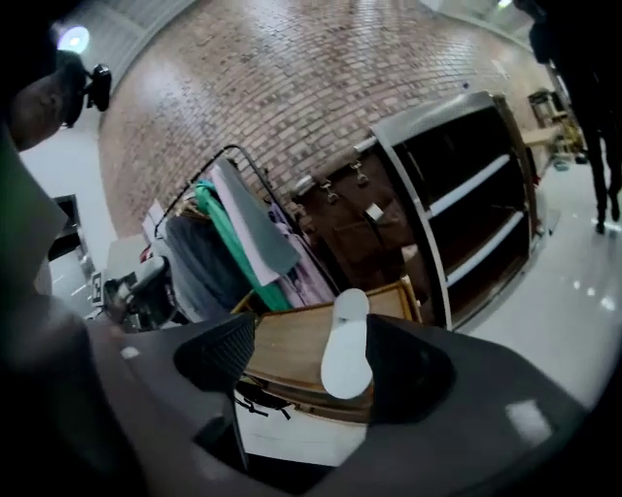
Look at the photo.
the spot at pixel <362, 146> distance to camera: 365 millimetres
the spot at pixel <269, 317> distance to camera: 627 millimetres
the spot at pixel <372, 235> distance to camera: 410 millimetres
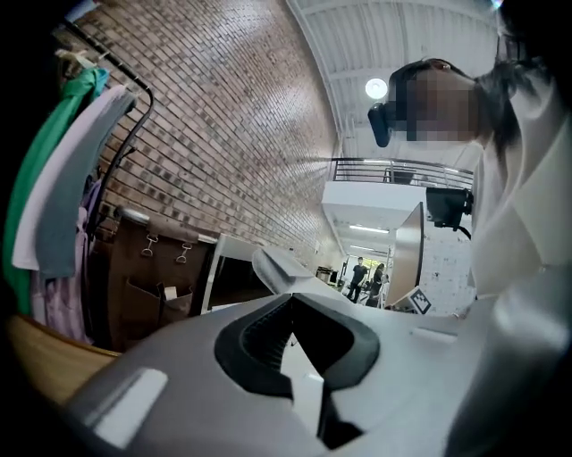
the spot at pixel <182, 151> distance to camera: 624 millimetres
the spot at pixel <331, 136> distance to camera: 3102 millimetres
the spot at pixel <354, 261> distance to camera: 5128 millimetres
